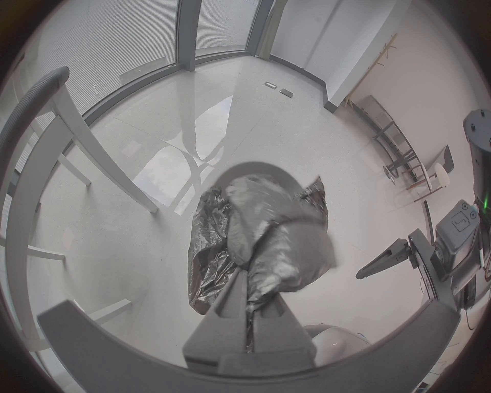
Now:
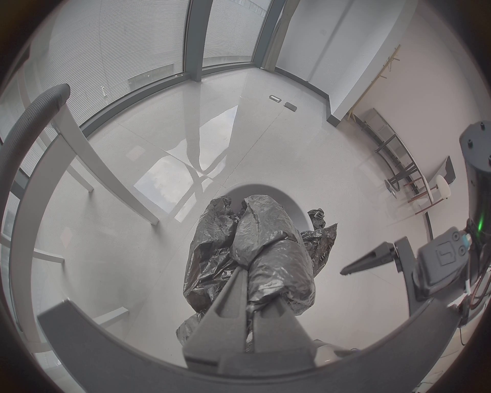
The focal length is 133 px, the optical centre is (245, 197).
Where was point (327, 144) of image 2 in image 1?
[325, 130]
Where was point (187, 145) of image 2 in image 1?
[183, 133]
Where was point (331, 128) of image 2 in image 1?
[328, 114]
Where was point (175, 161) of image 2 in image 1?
[172, 151]
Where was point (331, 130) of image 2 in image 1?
[329, 116]
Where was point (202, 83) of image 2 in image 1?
[196, 72]
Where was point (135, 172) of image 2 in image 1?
[132, 164]
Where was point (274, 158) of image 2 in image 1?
[271, 144]
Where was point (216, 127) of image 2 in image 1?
[212, 115]
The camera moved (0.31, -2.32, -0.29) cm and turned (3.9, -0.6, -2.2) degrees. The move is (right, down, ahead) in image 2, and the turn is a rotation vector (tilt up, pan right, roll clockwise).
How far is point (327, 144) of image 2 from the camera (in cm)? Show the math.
In image 1: (325, 130)
Lens distortion: too large to triangulate
Depth by eye ≈ 92.4 cm
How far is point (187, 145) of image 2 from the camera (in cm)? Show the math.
In image 1: (183, 133)
Lens distortion: too large to triangulate
Depth by eye ≈ 58.9 cm
